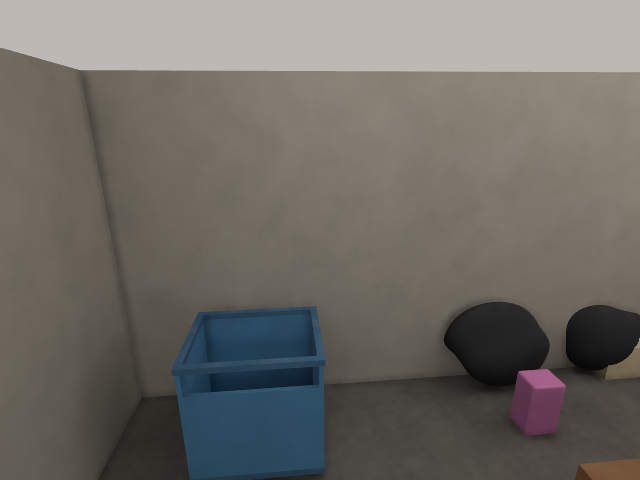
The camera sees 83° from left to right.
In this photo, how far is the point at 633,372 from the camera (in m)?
2.094

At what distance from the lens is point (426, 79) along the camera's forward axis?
1638mm

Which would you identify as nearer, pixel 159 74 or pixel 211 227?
pixel 159 74

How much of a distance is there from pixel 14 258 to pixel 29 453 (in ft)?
2.031

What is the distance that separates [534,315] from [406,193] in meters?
1.078

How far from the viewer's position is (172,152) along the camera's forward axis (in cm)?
163.0

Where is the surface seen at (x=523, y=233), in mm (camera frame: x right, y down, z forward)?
(1077, -34, 1910)

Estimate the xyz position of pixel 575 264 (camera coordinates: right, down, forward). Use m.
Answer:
(1.413, 0.135, 1.995)

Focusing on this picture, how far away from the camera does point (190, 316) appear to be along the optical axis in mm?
1874

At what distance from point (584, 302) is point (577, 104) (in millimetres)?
1103

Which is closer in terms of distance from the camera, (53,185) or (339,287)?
(53,185)

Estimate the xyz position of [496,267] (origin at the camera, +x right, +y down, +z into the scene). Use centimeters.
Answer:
(95.6, 14.9, 195.5)

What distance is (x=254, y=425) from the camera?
1.417m

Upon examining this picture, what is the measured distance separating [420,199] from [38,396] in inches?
67.47

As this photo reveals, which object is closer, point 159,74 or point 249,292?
point 159,74

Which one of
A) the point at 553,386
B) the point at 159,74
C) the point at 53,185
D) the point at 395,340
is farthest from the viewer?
the point at 395,340

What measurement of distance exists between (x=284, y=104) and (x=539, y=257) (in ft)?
5.126

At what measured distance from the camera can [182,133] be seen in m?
1.610

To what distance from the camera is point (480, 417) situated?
1.831 metres

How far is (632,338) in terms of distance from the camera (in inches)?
79.59

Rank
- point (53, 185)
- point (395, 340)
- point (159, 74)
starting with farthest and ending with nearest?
point (395, 340) > point (159, 74) > point (53, 185)

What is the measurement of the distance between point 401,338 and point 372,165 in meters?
0.983

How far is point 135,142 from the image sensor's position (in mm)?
1603
